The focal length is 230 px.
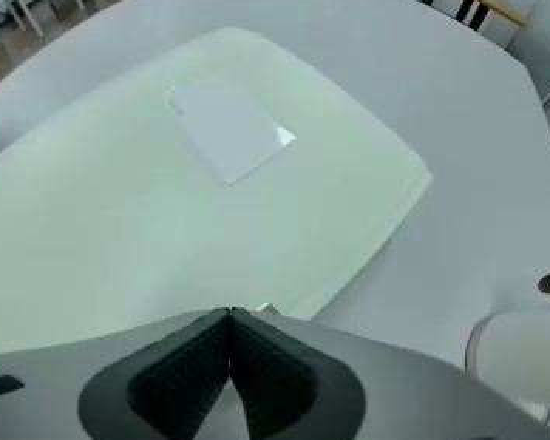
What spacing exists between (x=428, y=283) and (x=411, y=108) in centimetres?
21.1

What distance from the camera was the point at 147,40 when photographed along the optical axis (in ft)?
0.941

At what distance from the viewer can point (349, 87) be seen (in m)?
0.268

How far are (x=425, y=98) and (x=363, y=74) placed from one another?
0.301ft

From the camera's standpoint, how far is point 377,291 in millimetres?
179

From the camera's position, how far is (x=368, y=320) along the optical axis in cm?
17.1

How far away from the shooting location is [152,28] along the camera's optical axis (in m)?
0.302

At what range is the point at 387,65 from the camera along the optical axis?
29.9 cm

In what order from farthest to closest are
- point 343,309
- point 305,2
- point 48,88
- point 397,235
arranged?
point 305,2
point 48,88
point 397,235
point 343,309

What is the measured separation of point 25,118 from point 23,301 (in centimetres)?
28.2

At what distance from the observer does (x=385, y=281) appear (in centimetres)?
18.2

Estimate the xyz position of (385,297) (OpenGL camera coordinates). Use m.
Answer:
(0.087, -0.060, -0.178)

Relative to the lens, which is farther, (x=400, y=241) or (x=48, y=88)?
(x=48, y=88)

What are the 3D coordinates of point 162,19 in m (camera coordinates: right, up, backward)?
(-0.201, 0.385, -0.317)

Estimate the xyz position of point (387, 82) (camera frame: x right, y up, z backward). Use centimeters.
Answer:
(16.0, 18.2, -28.1)

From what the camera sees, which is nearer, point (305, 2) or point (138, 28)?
point (138, 28)

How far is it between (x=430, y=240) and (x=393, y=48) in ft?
1.087

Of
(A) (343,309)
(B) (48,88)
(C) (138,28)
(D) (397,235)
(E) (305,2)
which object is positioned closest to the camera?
(A) (343,309)

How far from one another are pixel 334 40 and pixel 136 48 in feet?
1.067

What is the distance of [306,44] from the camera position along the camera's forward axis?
0.989ft

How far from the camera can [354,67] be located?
28.8 cm

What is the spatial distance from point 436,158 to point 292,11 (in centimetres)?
37.2

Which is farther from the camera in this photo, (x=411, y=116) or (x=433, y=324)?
(x=411, y=116)
